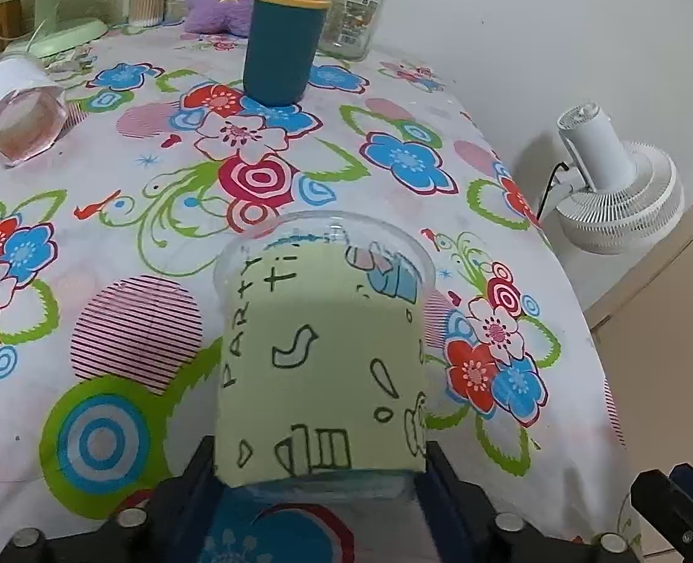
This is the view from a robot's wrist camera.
Pixel (87,157) and pixel (394,162): which one is nearer to the camera? Reply in plain English.
Answer: Going with pixel (87,157).
Pixel (568,79) and pixel (455,126): which one is nearer to the camera? Reply in plain English.
Answer: Going with pixel (455,126).
Pixel (535,188) and pixel (12,434): which one is nearer to the camera? Reply in plain English.
Answer: Going with pixel (12,434).
How far is pixel (235,119) to pixel (568,79)? Reply in plain English.
Answer: Around 687 mm, point to point.
please estimate depth for pixel (235,119)
Reply in plain English.
Answer: Pixel (235,119) sits about 267 mm away.
